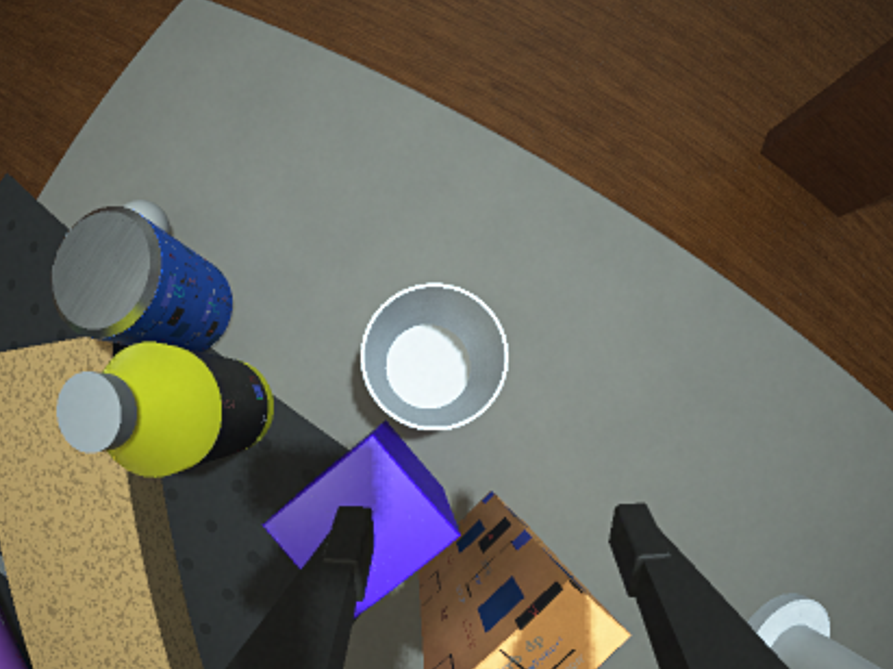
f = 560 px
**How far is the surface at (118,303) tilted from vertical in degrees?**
89

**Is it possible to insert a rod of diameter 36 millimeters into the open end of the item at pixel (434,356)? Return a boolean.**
True

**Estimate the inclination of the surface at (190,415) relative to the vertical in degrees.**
27

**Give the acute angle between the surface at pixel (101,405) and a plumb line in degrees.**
90

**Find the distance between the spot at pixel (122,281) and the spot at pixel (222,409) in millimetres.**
78

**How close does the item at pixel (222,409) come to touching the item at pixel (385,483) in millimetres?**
43

